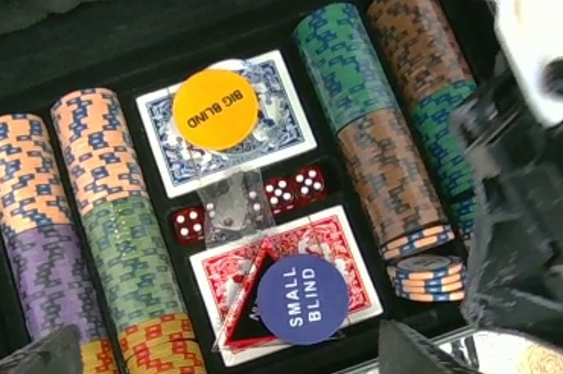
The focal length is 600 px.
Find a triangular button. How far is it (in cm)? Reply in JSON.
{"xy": [245, 298], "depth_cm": 32.1}
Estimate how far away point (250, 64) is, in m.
0.348
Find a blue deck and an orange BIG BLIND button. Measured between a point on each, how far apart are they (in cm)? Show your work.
Blue deck: at (273, 151), depth ≈ 34.2 cm
Orange BIG BLIND button: at (213, 110), depth ≈ 33.4 cm
Gap across the image ≈ 4.0 cm
Depth gap = 34.2 − 33.4 = 0.8 cm
Straight-line distance = √(gap across the image² + depth gap²) = √(4.0² + 0.8²) = 4.1 cm
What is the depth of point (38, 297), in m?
0.314
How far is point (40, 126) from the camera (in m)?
0.340
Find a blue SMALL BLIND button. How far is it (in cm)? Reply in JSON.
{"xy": [300, 300], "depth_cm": 31.2}
